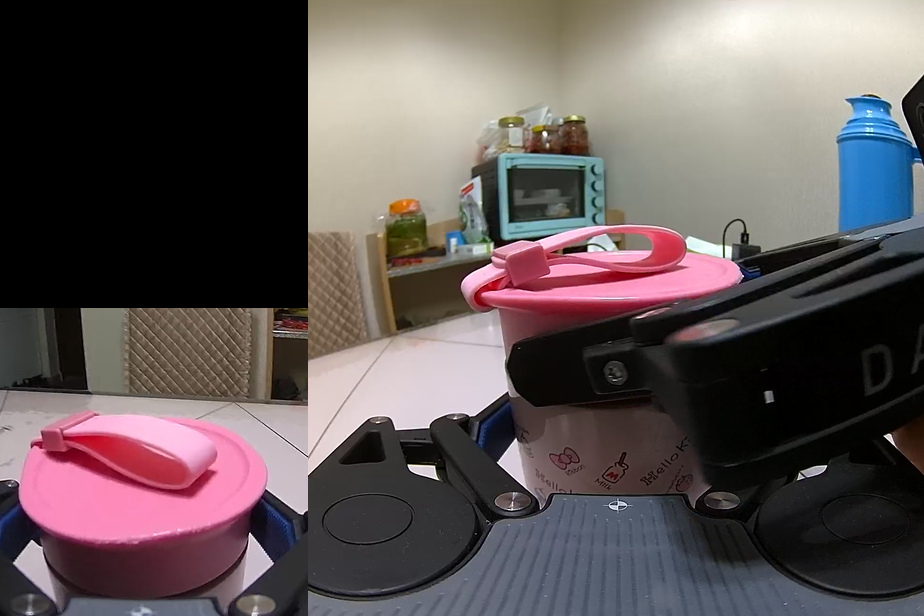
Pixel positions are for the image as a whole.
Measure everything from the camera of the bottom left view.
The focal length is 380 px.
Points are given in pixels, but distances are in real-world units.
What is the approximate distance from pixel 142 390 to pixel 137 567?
118.0 cm

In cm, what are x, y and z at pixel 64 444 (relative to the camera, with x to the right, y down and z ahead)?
(-3.1, -0.6, 13.0)

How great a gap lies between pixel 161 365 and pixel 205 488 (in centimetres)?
113.6

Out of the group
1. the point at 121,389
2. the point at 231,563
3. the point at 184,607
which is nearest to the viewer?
the point at 184,607

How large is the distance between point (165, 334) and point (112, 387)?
1.302 feet

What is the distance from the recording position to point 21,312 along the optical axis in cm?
275.8

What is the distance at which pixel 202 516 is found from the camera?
0.106 meters

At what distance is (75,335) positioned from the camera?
3.025 meters

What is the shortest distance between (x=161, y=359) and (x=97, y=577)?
115.4cm

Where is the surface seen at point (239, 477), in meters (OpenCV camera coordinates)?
(0.027, 0.006, 0.122)

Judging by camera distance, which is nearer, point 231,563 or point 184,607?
point 184,607

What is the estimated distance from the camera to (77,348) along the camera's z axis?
307.4cm

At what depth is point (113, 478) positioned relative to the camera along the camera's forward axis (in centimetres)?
12.3

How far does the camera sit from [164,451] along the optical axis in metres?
0.119

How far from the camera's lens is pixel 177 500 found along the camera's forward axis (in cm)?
11.3

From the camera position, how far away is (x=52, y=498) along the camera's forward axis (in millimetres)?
113

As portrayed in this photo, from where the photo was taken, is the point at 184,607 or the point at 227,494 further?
the point at 227,494

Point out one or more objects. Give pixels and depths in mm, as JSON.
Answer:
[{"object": "chair", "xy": [188, 334], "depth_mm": 1155}, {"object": "pink cap", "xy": [142, 492], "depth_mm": 117}]
